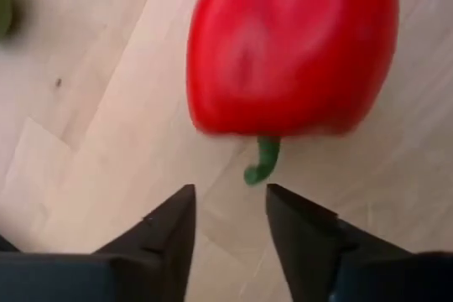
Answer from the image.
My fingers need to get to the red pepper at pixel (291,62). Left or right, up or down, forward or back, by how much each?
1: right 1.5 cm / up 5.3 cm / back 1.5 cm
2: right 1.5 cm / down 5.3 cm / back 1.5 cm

1

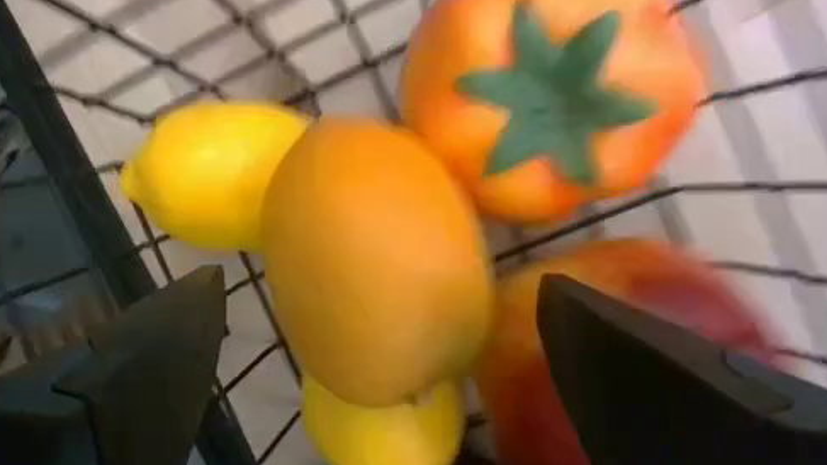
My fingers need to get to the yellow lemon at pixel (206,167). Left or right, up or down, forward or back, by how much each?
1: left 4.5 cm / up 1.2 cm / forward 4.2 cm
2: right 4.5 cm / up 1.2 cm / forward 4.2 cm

1

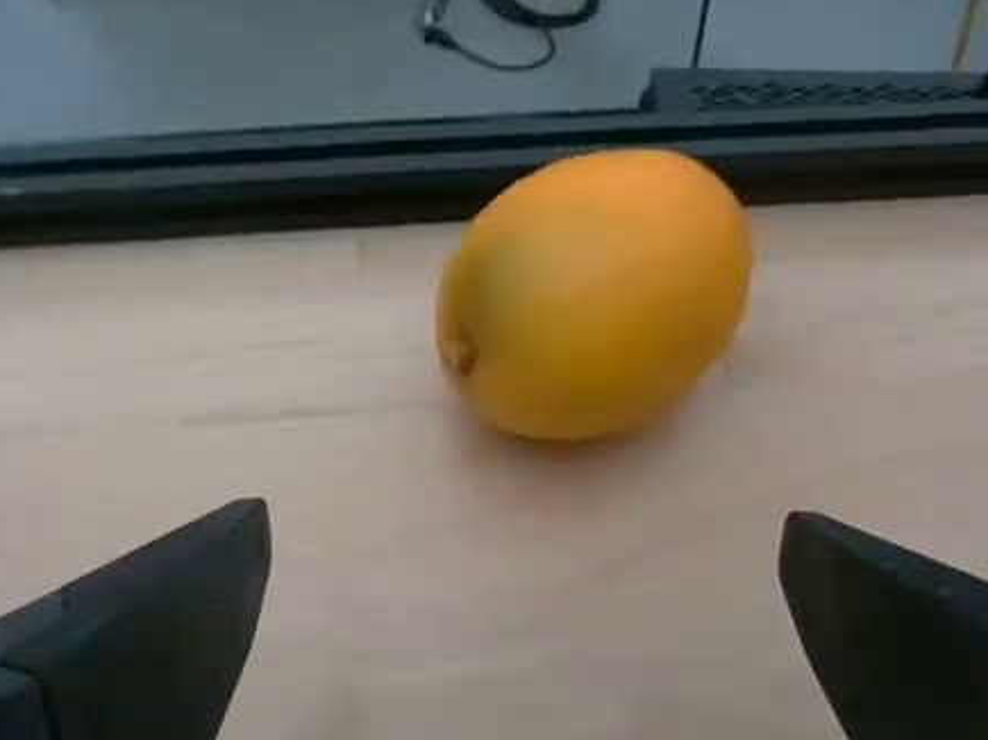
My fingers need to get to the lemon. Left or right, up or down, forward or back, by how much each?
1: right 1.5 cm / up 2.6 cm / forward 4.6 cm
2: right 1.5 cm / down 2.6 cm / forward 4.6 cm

1

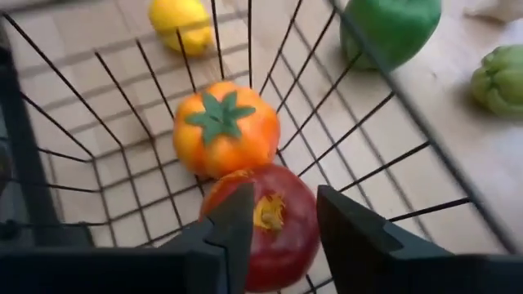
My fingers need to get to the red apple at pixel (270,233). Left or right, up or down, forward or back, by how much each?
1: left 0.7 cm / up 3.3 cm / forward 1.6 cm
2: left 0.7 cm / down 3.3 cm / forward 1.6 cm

2

